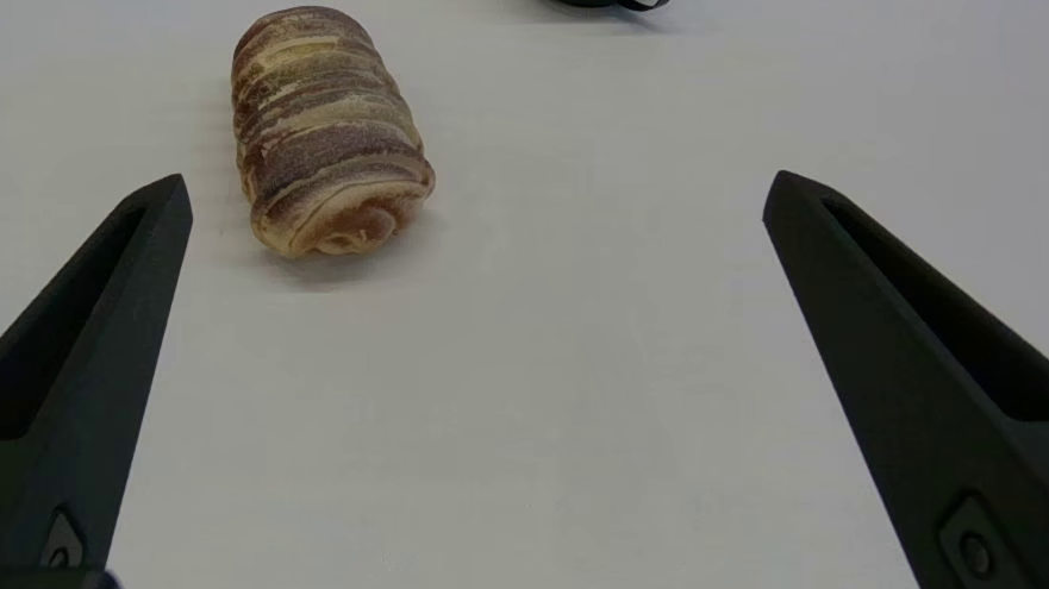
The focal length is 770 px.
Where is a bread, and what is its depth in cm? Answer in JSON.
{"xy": [337, 175], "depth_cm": 26.3}
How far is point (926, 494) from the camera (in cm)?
8.3
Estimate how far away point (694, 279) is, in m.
0.277
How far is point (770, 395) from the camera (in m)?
0.238
